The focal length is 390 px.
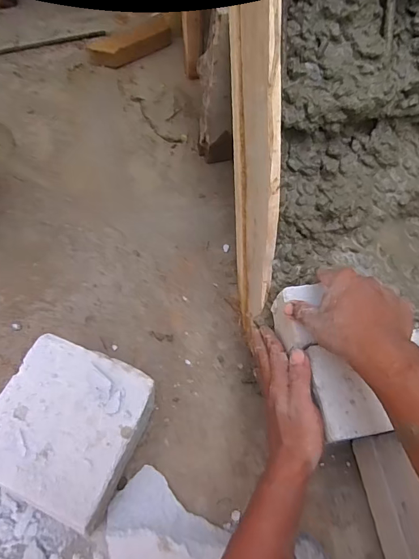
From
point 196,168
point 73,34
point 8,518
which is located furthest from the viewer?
point 73,34

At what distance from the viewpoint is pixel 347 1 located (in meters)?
0.47

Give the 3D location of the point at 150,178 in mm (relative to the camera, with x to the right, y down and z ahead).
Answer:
(-120, -207, 798)

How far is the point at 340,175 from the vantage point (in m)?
0.53

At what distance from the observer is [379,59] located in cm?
49.7

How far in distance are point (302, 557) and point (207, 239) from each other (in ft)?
1.69

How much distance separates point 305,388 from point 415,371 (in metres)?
0.14

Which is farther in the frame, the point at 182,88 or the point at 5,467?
the point at 182,88

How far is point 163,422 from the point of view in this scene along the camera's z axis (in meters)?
0.59

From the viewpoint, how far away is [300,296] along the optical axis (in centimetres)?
47.6

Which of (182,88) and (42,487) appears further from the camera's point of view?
(182,88)

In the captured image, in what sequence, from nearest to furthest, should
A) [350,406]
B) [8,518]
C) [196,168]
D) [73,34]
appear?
1. [350,406]
2. [8,518]
3. [196,168]
4. [73,34]

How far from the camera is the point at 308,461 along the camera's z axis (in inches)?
15.57

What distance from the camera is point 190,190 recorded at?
0.79 metres

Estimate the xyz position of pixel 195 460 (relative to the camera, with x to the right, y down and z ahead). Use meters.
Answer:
(-0.020, 0.261, 0.565)

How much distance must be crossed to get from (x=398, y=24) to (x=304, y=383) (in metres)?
0.48

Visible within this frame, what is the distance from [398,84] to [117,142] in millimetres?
549

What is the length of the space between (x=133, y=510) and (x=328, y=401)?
0.957ft

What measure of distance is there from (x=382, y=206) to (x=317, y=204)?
101 millimetres

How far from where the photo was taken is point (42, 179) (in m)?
0.78

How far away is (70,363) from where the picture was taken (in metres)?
0.52

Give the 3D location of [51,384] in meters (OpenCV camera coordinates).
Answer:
(-0.204, 0.135, 0.503)

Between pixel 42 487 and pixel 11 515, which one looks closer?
pixel 42 487
